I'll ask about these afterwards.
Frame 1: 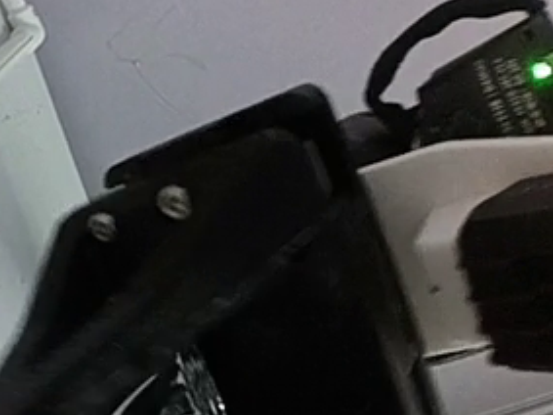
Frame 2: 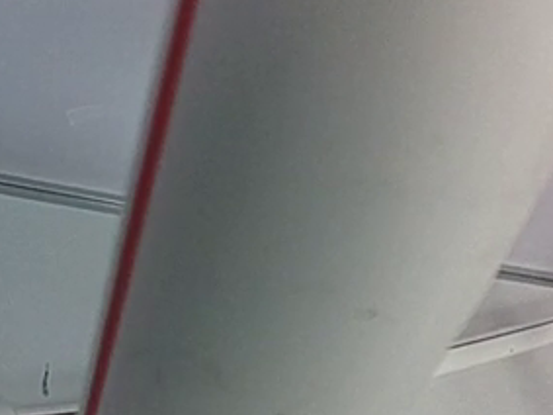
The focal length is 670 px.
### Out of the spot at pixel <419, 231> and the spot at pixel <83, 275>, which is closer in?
The spot at pixel <419, 231>

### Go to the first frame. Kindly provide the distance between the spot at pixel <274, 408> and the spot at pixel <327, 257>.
4.0 centimeters

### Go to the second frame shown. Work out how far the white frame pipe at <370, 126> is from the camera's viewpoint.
4.0 centimeters

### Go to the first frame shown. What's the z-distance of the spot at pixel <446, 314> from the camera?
14.2 centimeters

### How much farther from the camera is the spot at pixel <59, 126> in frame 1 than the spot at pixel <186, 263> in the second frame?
74.3 centimeters

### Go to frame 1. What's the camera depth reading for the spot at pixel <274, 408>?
15.2 centimeters

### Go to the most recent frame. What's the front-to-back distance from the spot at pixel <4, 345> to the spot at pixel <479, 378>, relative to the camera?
13.0 centimeters

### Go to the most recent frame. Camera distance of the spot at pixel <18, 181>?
55.4 centimeters

